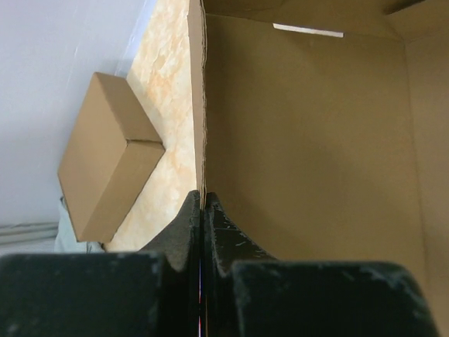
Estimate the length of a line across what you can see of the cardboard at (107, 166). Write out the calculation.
Real span ≈ 28.5 cm
Edges: (81, 240), (134, 96)
Span in the image = √((134 − 81)² + (240 − 96)²) = 153 px
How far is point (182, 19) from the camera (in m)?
0.454
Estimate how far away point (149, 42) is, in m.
0.517
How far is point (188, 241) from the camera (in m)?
0.087
